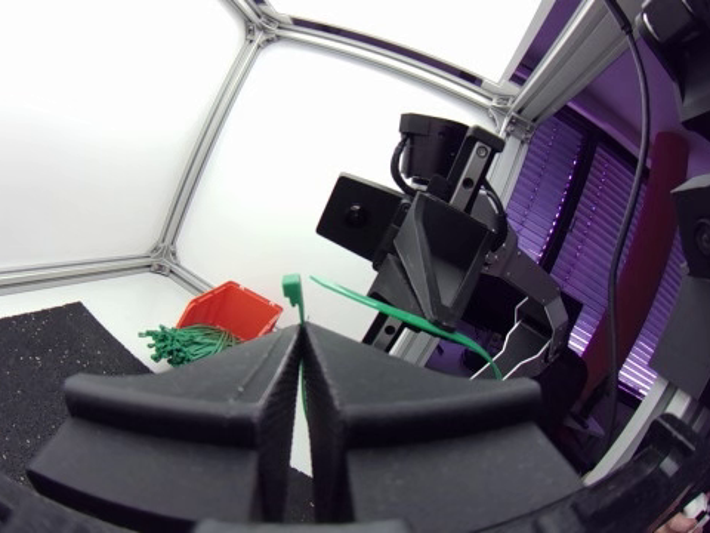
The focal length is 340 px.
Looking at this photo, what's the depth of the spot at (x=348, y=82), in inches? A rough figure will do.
30

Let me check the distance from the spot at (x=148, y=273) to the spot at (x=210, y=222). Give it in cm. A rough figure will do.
23

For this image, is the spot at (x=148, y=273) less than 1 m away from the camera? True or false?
true

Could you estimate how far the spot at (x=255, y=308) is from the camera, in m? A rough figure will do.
0.72

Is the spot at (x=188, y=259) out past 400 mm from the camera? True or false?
true

